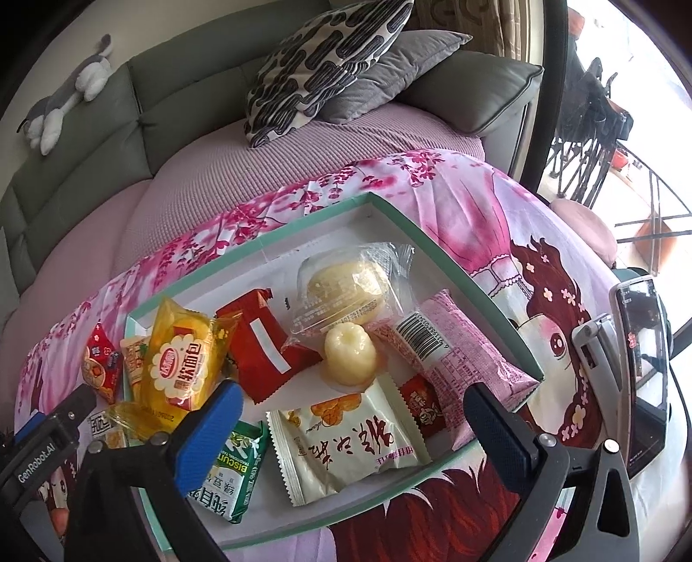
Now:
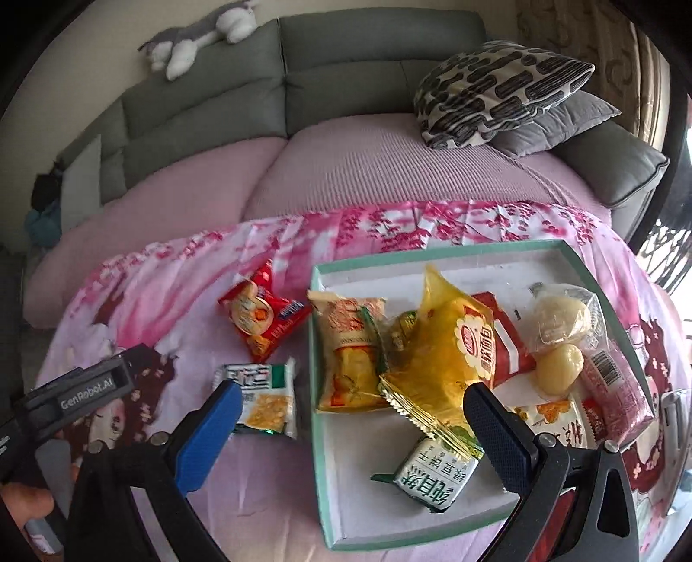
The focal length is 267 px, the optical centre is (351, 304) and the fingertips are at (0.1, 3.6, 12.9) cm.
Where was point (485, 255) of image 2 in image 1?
[271, 245]
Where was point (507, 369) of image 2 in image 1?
[275, 370]
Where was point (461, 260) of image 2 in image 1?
[246, 261]
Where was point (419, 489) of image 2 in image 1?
[202, 500]
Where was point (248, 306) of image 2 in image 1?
[87, 367]
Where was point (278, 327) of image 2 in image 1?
[112, 376]
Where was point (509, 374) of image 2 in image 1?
[283, 374]
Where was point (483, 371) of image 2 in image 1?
[175, 391]
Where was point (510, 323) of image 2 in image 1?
[272, 318]
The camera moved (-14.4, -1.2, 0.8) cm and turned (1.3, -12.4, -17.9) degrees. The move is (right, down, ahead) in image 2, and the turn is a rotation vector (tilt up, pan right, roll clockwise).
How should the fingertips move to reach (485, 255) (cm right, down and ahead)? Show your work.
Same point in image 1: (271, 245)
Lens distortion: too large to triangulate
Depth ≈ 24.7 cm
Right of the camera ≈ 13.9 cm
Down from the camera ≈ -5.1 cm
Offset = (right, down, depth) - fingertips = (13.9, -5.1, 24.7) - (0.1, 3.6, 12.9) = (13.8, -8.7, 11.8) cm
Would closing now pinch that exact spot? no
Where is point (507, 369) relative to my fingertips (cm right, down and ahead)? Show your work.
Same point in image 1: (275, 370)
Lens distortion: too large to triangulate
Depth ≈ 17.0 cm
Right of the camera ≈ 11.6 cm
Down from the camera ≈ 4.8 cm
Offset = (right, down, depth) - fingertips = (11.6, 4.8, 17.0) - (0.1, 3.6, 12.9) = (11.5, 1.2, 4.1) cm
Would closing now pinch that exact spot? no
